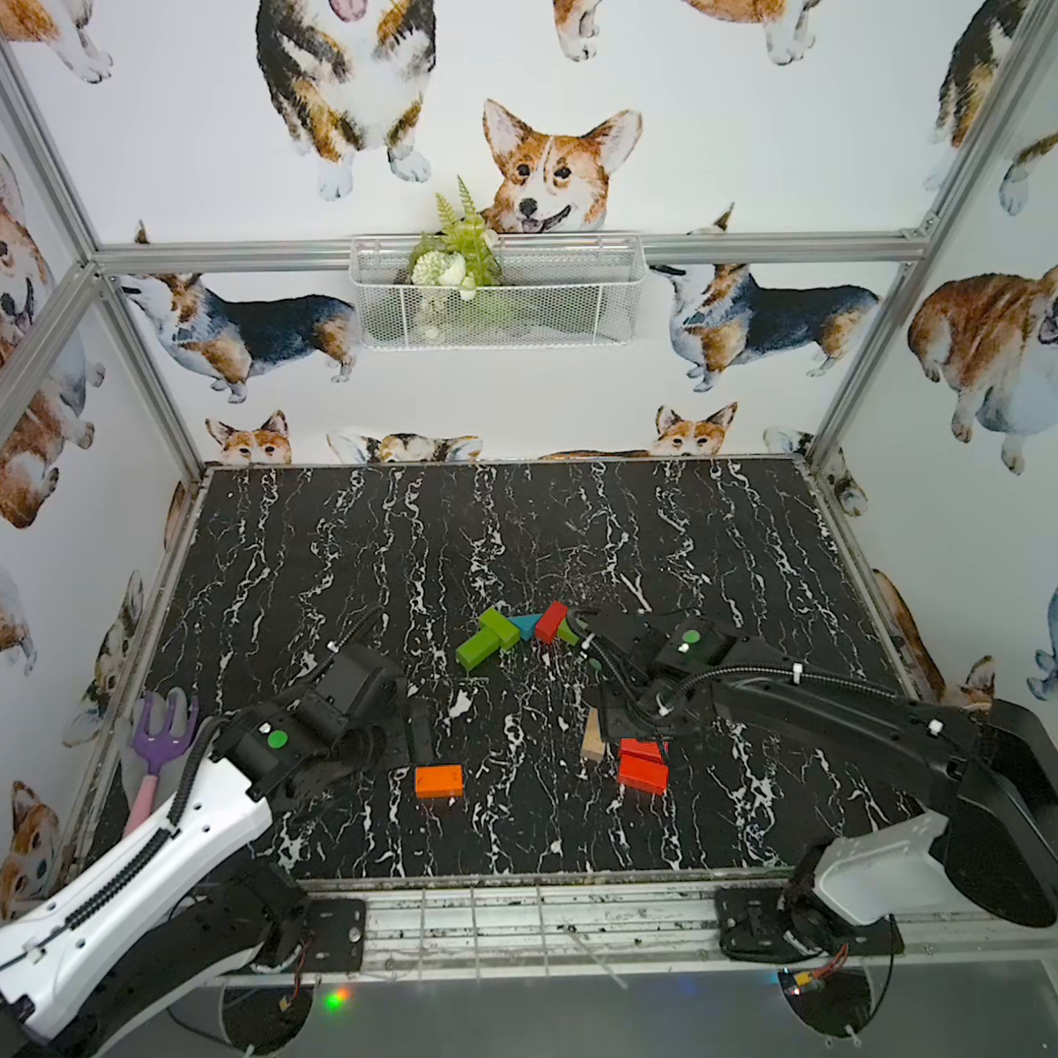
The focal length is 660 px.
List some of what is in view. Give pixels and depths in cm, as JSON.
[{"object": "orange block", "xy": [433, 782], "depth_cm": 85.1}, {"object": "upper green block", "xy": [501, 628], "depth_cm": 99.0}, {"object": "teal triangle block", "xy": [525, 624], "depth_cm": 99.1}]
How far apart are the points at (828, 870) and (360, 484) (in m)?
0.905
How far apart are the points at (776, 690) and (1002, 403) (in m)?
0.622
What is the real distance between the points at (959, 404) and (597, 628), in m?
0.687
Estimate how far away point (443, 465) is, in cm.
125.5
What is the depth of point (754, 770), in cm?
87.9
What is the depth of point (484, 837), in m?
0.825
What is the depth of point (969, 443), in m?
0.917
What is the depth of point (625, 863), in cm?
80.6
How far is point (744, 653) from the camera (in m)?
0.576
